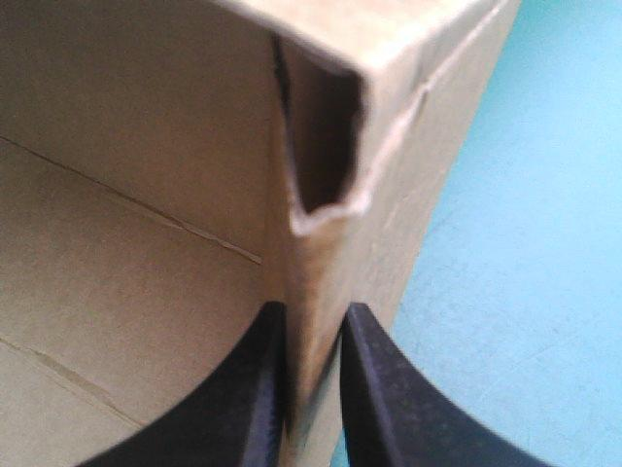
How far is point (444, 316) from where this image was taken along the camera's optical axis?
0.825 feet

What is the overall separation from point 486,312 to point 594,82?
0.617 feet

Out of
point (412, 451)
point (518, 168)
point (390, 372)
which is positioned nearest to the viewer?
point (412, 451)

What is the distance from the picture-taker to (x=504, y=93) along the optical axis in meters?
0.325

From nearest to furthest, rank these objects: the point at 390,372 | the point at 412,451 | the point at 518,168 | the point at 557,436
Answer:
the point at 412,451 < the point at 390,372 < the point at 557,436 < the point at 518,168

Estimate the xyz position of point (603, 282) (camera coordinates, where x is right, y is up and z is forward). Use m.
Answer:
(0.156, -0.038, 0.259)

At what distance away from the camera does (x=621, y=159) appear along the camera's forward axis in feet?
0.974

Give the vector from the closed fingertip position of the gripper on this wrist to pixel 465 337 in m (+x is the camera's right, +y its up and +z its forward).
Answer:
(0.078, -0.032, 0.124)

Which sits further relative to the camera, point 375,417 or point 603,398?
point 603,398

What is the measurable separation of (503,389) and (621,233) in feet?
0.383

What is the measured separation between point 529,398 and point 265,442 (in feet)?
0.661

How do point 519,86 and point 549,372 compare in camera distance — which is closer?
point 549,372

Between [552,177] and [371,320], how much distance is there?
23.2 centimetres

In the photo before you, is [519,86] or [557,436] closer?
[557,436]

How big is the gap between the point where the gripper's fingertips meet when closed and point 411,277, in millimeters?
150

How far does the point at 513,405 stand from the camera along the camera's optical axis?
23.0 centimetres

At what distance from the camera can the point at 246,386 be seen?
80mm

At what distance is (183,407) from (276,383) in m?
0.021

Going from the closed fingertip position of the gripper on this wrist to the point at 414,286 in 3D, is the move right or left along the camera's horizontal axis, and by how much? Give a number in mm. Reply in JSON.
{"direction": "right", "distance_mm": 55}

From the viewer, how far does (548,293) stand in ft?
0.842

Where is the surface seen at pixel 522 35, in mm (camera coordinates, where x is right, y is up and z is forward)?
(154, 127, 351)

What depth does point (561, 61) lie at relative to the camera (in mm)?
338

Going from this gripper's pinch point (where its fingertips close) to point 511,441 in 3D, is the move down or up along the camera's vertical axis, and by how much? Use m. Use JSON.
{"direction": "down", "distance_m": 0.074}

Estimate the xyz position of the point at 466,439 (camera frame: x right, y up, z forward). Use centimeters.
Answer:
(2.1, -3.1, 6.6)

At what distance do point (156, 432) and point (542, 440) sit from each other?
8.48 inches

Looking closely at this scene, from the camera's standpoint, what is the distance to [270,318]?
0.349 feet

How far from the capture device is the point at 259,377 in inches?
3.28
